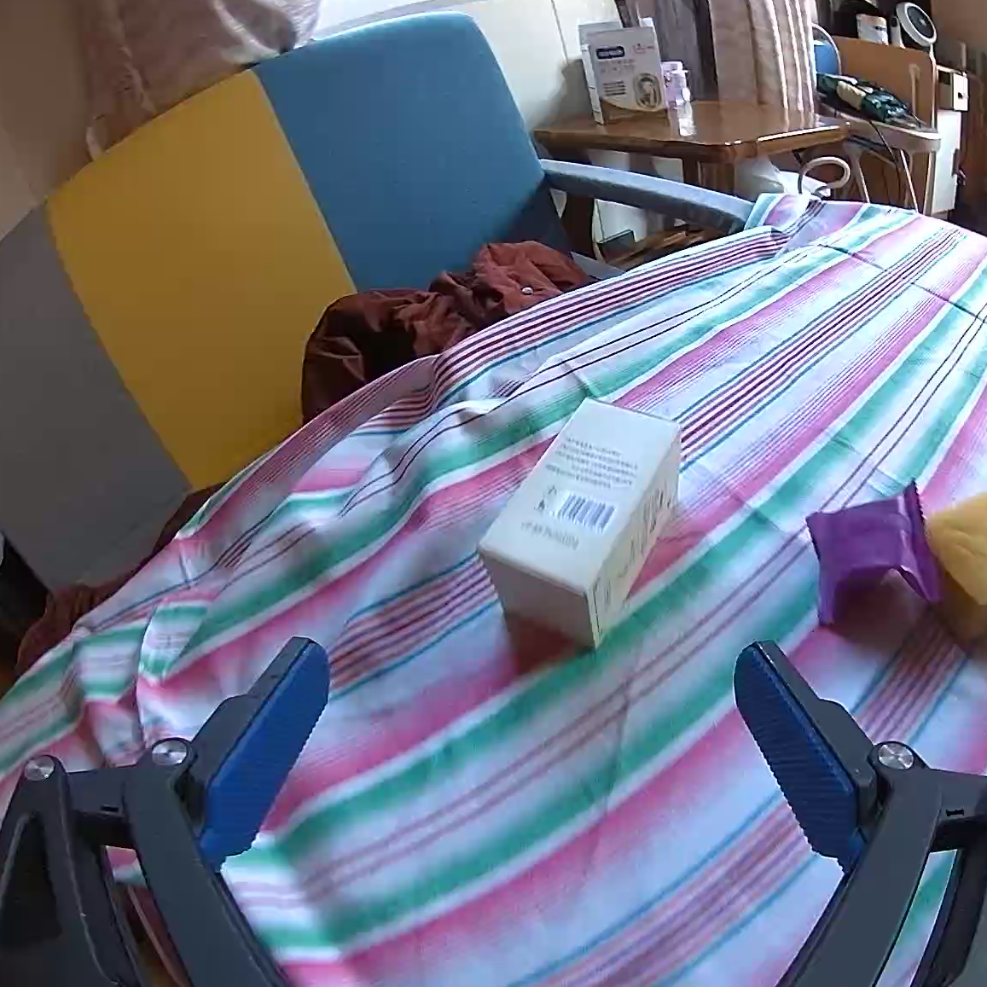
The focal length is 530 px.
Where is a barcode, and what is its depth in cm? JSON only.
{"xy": [584, 516], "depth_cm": 20.6}
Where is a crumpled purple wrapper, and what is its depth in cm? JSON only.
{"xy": [872, 553], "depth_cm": 18.4}
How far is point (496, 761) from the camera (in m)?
0.19
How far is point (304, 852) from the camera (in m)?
0.17
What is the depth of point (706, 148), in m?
0.68
